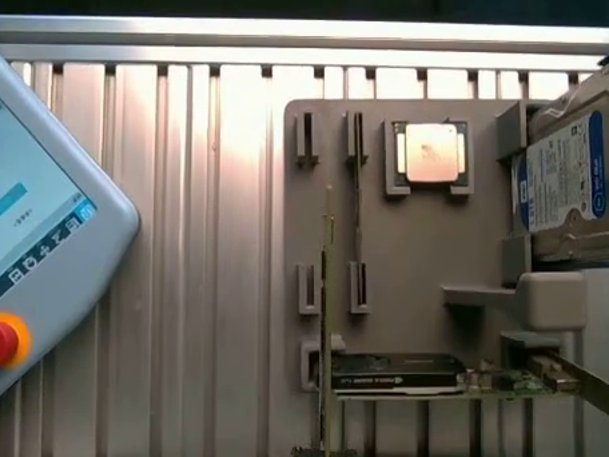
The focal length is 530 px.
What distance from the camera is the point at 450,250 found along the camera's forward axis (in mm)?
392

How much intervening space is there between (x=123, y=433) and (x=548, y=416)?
0.32 metres

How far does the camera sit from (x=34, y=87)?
40.2 centimetres

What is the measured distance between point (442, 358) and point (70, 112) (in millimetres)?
324

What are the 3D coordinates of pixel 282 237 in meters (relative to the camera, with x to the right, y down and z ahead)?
(-0.017, 0.007, 0.396)

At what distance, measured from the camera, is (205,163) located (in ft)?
1.32

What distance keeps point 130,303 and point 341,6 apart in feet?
3.69

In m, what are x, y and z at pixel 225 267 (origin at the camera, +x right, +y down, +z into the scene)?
(-0.059, 0.030, 0.391)

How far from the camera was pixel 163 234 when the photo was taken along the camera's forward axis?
0.39m

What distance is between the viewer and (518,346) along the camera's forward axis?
360 millimetres

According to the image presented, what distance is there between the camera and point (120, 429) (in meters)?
0.37

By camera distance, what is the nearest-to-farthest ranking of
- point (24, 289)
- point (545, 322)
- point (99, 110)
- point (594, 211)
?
1. point (545, 322)
2. point (594, 211)
3. point (24, 289)
4. point (99, 110)

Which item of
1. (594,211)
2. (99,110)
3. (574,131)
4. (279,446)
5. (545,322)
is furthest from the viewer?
(99,110)

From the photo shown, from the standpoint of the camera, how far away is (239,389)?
14.95 inches

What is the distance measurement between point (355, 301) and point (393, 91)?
166mm

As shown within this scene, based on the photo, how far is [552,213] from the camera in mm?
332

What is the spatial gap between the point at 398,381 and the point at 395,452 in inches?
4.23

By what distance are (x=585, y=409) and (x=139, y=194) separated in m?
0.38

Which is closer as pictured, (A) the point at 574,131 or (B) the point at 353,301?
(A) the point at 574,131

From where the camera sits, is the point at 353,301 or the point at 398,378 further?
the point at 353,301

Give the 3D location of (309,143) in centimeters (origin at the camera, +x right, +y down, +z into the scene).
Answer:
(0.3, -6.1, 38.5)

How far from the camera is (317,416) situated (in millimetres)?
380

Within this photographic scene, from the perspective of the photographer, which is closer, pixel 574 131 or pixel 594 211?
pixel 594 211
